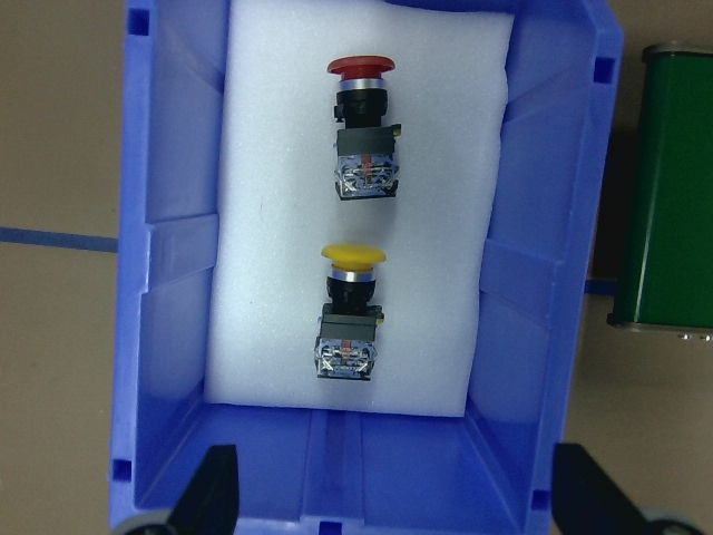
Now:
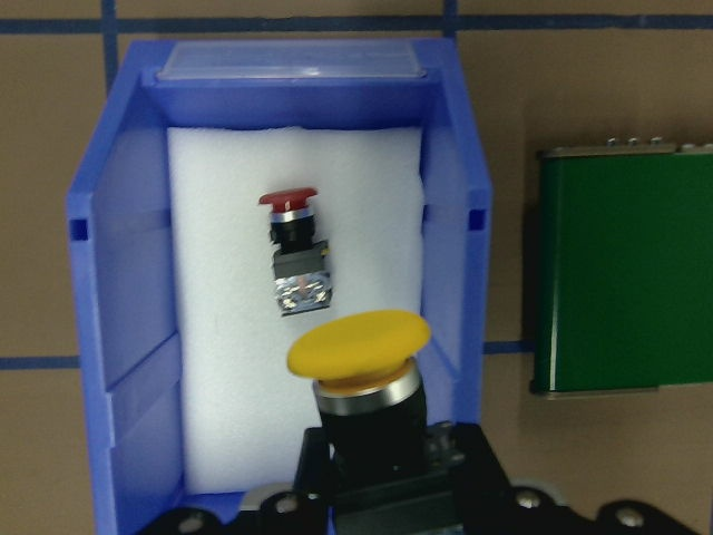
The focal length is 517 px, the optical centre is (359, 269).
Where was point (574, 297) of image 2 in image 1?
[670, 212]
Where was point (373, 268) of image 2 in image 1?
[442, 167]
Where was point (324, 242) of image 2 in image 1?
[395, 125]
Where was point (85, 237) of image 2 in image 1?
[144, 33]
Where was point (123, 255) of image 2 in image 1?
[179, 85]
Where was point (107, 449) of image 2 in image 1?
[139, 294]
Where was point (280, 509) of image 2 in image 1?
on the gripper
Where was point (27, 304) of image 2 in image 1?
[52, 174]
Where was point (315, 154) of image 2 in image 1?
[394, 30]
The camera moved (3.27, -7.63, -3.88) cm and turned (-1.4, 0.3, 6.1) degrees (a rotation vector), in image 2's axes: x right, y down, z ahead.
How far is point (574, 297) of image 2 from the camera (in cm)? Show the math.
In image 1: (670, 212)
Lens distortion: small
Corrected for the turn = (670, 212) rotated by (1.4, -0.3, -6.1) degrees = (659, 167)
Disparity in y = 167 - 297 = -130 px
Pixels from centre = 167 - 269 = -102 px
Depth = (focal length * move down - pixels from centre * move ahead) / disparity = (517 * (-7.63) - (-102) * (-3.88)) / (-130) = (-3944.71 - 395.76) / (-130) = -4340.47 / (-130) = 33.4 cm
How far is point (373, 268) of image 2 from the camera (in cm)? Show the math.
In image 1: (442, 167)
Lens distortion: small
Corrected for the turn = (442, 167) rotated by (1.4, -0.3, -6.1) degrees = (428, 146)
Disparity in y = 146 - 268 = -122 px
Pixels from centre = 146 - 269 = -123 px
Depth = (focal length * move down - pixels from centre * move ahead) / disparity = (517 * (-7.63) - (-123) * (-3.88)) / (-122) = (-3944.71 - 477.24) / (-122) = -4421.95 / (-122) = 36.2 cm
